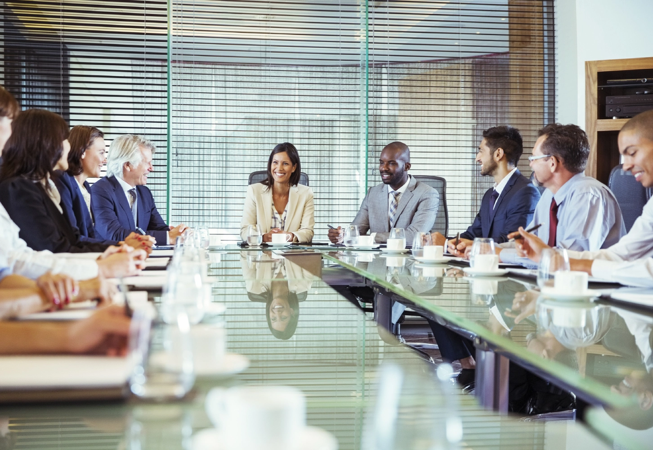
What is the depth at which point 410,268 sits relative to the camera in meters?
2.21

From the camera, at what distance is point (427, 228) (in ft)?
13.1

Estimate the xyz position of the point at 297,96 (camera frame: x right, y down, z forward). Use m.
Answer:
(-0.24, -1.06, 4.96)

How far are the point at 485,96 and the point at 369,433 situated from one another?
15.7 feet

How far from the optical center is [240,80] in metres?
4.89

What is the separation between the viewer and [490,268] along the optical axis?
2018 millimetres

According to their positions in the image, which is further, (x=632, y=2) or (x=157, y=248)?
(x=632, y=2)

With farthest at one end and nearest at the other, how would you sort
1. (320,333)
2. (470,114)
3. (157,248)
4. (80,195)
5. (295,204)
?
(470,114)
(295,204)
(157,248)
(80,195)
(320,333)

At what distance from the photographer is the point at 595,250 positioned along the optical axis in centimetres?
250

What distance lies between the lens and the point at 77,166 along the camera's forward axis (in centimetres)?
315

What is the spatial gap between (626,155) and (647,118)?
152mm

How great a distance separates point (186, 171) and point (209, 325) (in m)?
3.91

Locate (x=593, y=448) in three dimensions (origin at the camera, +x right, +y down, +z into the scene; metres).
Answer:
(0.33, 0.28, 0.75)

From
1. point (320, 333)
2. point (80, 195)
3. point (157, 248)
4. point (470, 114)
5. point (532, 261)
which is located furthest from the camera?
point (470, 114)

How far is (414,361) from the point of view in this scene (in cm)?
104

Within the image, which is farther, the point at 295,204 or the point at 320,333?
the point at 295,204

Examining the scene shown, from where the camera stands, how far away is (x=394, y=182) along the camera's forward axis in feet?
13.7

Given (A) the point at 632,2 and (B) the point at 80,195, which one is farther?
(A) the point at 632,2

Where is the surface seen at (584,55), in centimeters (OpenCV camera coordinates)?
(187, -123, 436)

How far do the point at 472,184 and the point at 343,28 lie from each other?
5.56 ft

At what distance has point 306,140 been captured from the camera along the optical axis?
5004 mm

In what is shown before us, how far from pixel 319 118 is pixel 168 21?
1.39 meters

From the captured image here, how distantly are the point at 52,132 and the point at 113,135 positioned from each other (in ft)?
8.38
